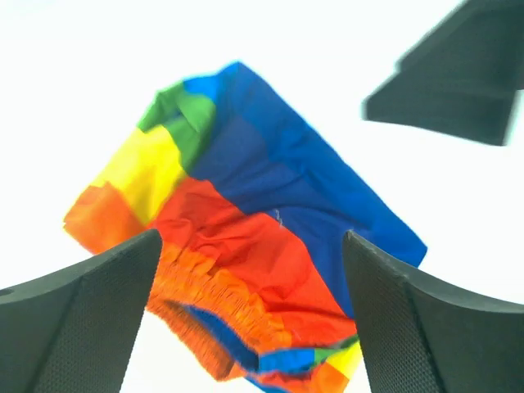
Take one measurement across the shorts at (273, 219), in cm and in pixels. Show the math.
True span ≈ 23.7 cm
Endpoints: (168, 325), (337, 155)
Span in the image = sqrt((337 - 168)^2 + (325 - 155)^2) = 240 px
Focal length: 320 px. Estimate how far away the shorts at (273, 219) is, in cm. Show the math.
Distance = focal length * true span / span in the image = 320 * 23.7 / 240 = 31.6 cm
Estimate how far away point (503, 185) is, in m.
0.455
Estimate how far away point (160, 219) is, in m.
0.267
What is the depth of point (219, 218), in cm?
29.0
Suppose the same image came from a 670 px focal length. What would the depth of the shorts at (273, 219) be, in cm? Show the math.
Distance = focal length * true span / span in the image = 670 * 23.7 / 240 = 66.2 cm
